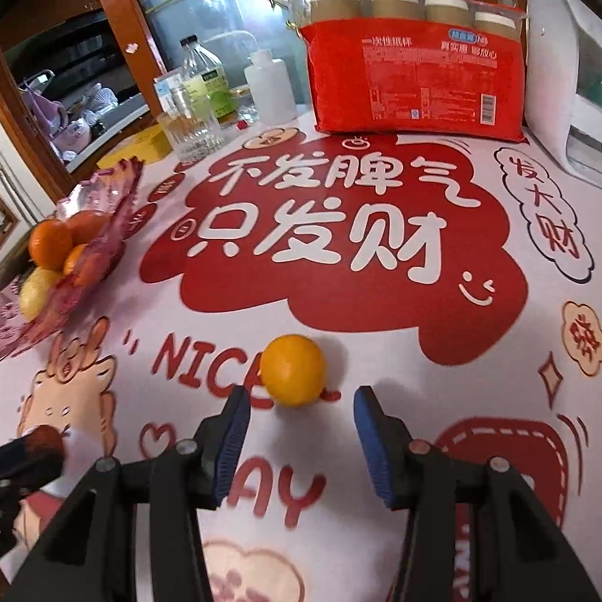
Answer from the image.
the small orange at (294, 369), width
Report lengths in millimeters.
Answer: ~32 mm.
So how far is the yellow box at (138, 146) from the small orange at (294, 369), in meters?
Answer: ~0.500 m.
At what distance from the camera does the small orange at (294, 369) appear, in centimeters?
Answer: ~12.5 cm.
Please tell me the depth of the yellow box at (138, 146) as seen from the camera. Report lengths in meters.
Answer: ~0.370 m.
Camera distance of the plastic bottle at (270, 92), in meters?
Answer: ~0.318 m.
